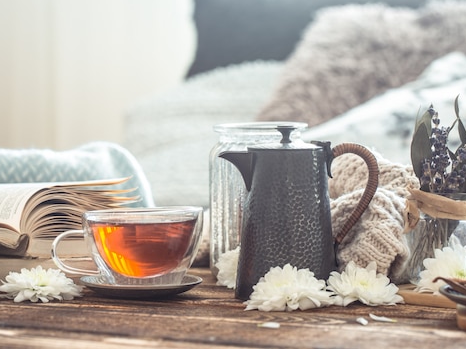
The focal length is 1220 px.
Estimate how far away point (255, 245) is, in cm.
119.2
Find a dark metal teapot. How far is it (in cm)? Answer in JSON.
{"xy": [291, 205], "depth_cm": 118.5}
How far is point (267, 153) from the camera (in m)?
1.196
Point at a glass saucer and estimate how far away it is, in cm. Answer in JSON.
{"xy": [139, 289], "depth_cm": 120.2}
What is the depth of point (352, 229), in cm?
126.6
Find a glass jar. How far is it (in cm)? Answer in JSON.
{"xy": [233, 180], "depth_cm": 134.5}
